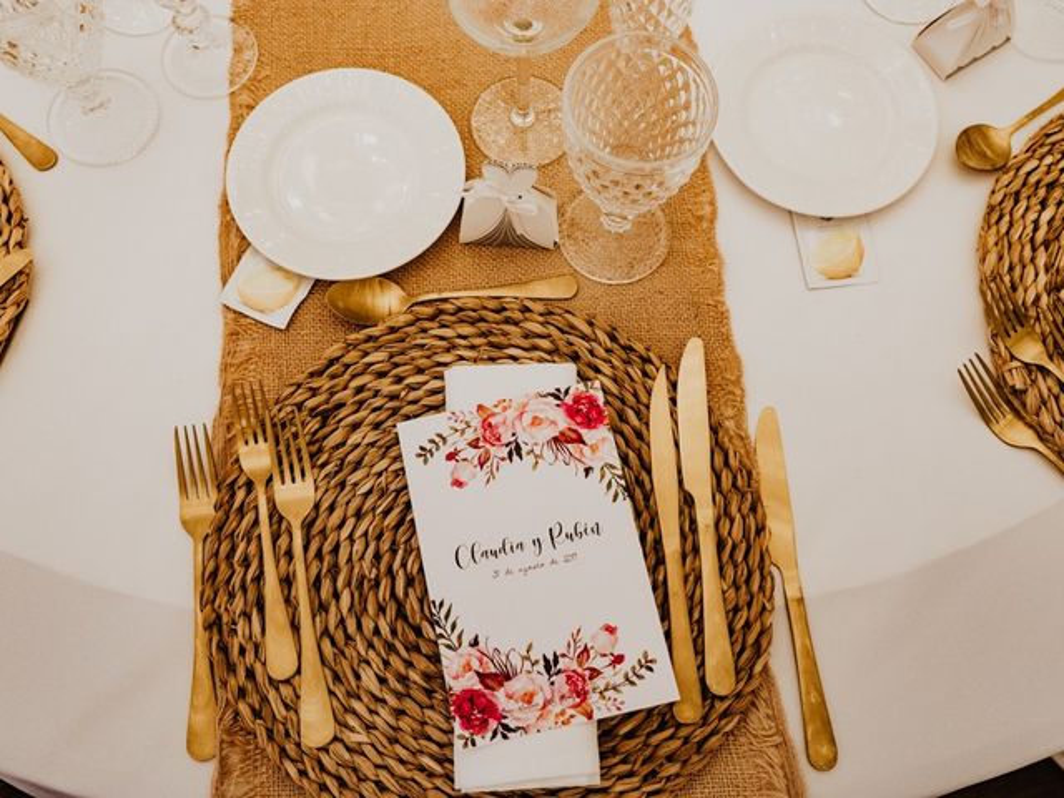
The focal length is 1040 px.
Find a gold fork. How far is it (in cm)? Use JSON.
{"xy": [197, 527], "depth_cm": 63.0}
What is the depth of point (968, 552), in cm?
65.4
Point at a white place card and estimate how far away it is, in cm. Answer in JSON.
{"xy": [532, 567], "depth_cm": 60.7}
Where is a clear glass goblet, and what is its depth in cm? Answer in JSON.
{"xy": [630, 150], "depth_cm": 70.0}
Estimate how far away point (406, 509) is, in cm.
61.9
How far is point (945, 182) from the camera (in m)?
0.725
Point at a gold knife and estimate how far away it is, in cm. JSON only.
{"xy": [793, 591], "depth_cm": 63.4}
